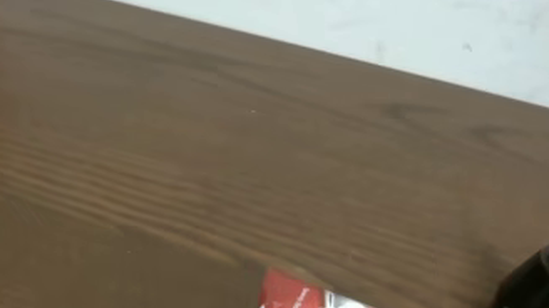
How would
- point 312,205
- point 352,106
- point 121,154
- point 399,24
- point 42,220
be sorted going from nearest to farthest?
point 42,220 < point 312,205 < point 121,154 < point 352,106 < point 399,24

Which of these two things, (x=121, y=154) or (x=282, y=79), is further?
(x=282, y=79)

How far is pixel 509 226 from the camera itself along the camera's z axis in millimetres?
392

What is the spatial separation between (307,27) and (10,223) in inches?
15.12

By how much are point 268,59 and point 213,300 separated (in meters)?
0.34

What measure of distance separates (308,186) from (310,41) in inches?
10.43

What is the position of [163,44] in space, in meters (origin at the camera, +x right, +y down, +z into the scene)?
(-0.114, -0.113, 0.596)

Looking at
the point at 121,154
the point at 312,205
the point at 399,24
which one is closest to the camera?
the point at 312,205

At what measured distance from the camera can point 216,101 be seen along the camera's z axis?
506mm

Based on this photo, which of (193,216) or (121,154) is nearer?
(193,216)

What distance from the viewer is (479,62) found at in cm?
57.9

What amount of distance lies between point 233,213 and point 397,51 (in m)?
0.32

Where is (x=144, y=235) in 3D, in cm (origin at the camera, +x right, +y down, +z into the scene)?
(-8.2, 5.2, 35.2)

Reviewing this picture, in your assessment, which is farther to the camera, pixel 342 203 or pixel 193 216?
pixel 342 203

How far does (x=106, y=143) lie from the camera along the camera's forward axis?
434 mm

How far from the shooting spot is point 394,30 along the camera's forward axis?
59.2 centimetres

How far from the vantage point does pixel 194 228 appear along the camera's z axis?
360 millimetres

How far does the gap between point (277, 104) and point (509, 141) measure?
0.22 meters

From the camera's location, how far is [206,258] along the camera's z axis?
1.112 feet

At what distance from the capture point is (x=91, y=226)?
1.160ft

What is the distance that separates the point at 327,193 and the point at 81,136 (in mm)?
195

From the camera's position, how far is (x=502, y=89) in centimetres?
58.5

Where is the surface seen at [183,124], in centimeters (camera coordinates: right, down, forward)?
(-7.5, -2.3, 46.7)
